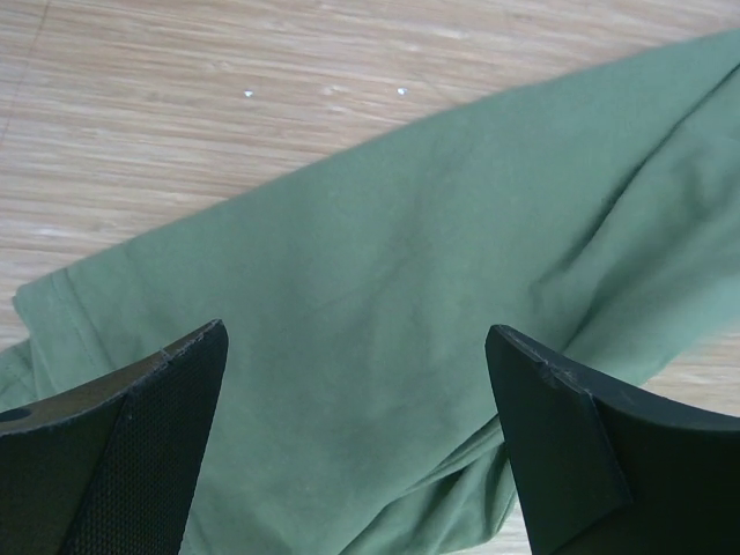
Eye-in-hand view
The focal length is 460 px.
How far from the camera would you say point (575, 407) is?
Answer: About 8.9 centimetres from the camera.
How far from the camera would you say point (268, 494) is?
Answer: About 21.0 centimetres from the camera.
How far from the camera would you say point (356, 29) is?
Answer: About 24.6 centimetres from the camera.
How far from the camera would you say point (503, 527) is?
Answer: About 22.5 centimetres from the camera.
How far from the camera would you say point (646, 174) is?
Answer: About 26.2 centimetres from the camera.
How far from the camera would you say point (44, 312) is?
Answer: About 20.3 centimetres from the camera.
